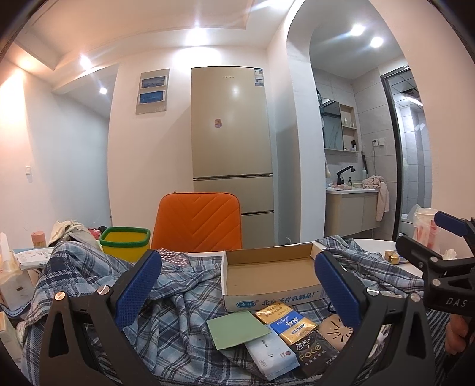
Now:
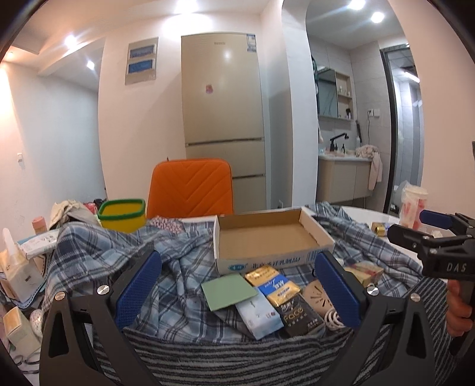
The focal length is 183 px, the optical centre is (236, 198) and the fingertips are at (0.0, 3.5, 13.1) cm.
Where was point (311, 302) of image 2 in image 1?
[328, 338]
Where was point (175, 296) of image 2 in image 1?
[177, 332]
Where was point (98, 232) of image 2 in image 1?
[97, 255]
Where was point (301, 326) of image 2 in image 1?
[319, 365]
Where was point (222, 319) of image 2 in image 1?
[229, 359]
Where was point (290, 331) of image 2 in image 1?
[307, 371]
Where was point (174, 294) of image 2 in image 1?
[176, 330]
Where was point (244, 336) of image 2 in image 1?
[254, 377]
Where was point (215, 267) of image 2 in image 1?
[222, 304]
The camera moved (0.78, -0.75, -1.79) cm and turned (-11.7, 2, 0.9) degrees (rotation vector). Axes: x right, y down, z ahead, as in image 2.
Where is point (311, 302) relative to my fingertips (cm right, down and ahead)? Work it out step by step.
Same point in image 1: (328, 338)
Lens distortion: too large to triangulate
Depth by eye ≈ 22.1 cm
Right of the camera ≈ 11.0 cm
Down from the camera ≈ 15.3 cm
From the fingertips = (right, down, depth) - fingertips = (11.0, 15.3, 22.1) - (0.0, 3.5, 13.1) = (11.0, 11.8, 9.0) cm
If I closed now, would that point be between the fingertips? no
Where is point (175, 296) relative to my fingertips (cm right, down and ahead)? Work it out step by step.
Same point in image 1: (177, 332)
Lens distortion: too large to triangulate
Depth by eye ≈ 26.5 cm
Right of the camera ≈ -10.3 cm
Down from the camera ≈ 16.6 cm
From the fingertips = (right, down, depth) - fingertips = (-10.3, 16.6, 26.5) - (0.0, 3.5, 13.1) = (-10.3, 13.1, 13.4) cm
If I closed now, would that point be between the fingertips? no
